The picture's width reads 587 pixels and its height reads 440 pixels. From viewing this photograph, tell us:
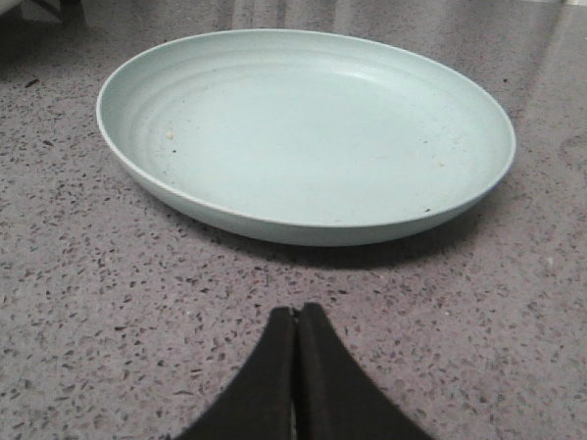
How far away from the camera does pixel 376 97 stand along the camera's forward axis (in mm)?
303

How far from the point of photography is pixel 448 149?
258 millimetres

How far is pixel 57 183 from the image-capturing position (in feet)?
0.72

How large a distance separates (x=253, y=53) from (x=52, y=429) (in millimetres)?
248

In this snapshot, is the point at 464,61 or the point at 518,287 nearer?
the point at 518,287

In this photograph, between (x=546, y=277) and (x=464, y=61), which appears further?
(x=464, y=61)

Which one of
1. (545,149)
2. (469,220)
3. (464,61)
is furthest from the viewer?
(464,61)

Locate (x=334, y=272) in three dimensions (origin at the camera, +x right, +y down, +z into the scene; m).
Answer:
(0.016, 0.021, 0.189)

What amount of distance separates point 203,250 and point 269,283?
32mm

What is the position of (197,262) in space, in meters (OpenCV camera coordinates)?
(-0.037, 0.016, 0.189)

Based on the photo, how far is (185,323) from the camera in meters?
0.17

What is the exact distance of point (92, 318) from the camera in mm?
165

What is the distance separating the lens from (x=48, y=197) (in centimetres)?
21.3

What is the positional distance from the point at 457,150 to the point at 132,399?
19.7cm

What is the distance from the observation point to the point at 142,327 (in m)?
0.16

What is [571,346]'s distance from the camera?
16.9cm

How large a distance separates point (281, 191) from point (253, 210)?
19 millimetres

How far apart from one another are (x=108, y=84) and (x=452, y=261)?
0.18 m

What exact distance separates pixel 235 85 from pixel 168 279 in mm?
161

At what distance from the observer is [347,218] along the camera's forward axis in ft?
0.70

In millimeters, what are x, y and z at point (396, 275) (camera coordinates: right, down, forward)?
(41, 22, 190)

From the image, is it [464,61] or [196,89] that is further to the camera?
[464,61]

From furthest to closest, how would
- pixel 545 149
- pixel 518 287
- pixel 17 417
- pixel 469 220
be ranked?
pixel 545 149 → pixel 469 220 → pixel 518 287 → pixel 17 417
